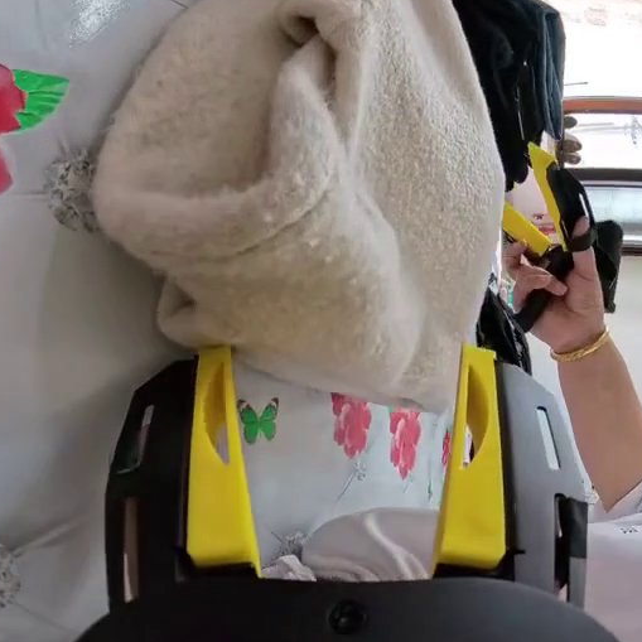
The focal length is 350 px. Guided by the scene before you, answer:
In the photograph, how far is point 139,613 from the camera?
0.043m

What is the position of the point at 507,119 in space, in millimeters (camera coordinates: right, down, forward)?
(333, -379, 536)

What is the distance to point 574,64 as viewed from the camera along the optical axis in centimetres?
153.5

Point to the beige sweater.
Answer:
(302, 155)

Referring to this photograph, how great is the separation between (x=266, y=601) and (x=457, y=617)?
0.102 feet

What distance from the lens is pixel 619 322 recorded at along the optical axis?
2.018 meters

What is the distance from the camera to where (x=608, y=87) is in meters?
1.543

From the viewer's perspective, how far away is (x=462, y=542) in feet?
0.190

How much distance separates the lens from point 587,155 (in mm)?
2085

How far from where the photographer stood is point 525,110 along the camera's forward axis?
21.32 inches

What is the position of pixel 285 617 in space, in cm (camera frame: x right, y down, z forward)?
(-0.7, 4.6, 4.3)

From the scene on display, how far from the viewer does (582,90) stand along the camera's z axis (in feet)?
5.459
